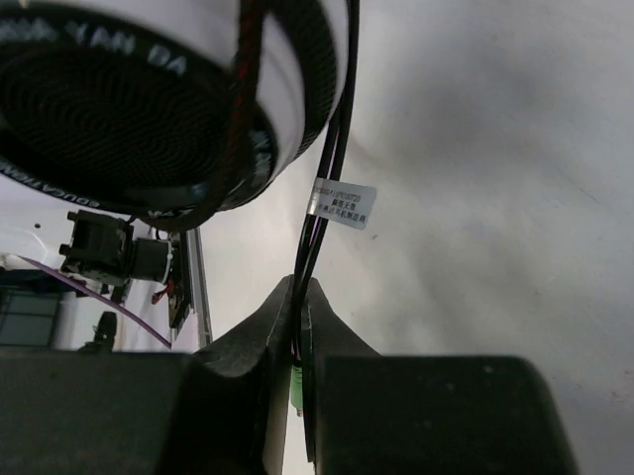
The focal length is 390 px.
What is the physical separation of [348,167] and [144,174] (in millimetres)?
162

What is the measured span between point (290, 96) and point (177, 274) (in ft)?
1.685

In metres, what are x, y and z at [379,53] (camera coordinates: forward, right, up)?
(0.233, 0.038, 0.114)

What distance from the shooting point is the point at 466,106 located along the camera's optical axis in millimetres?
169

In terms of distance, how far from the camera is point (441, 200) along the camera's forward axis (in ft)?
0.564

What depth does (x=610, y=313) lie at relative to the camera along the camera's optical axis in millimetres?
110

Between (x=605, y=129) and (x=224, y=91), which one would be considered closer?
(x=224, y=91)

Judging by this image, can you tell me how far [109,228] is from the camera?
0.508 metres

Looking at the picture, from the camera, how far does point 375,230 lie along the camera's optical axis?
0.208 meters

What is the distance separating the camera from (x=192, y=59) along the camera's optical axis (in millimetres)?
67

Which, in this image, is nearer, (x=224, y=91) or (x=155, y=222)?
(x=224, y=91)

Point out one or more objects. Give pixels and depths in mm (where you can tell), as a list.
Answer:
- round mesh-faced ear cup (129, 109)
- thin dark cord (335, 129)
- small white label (345, 206): 114 mm

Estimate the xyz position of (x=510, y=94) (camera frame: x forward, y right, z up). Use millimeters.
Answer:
(151, 76, 59)

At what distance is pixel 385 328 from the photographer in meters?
0.188

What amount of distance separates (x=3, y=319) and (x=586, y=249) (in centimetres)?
316.0

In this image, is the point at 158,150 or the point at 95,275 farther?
the point at 95,275

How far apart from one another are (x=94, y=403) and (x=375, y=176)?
197 millimetres

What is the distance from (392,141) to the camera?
0.684ft
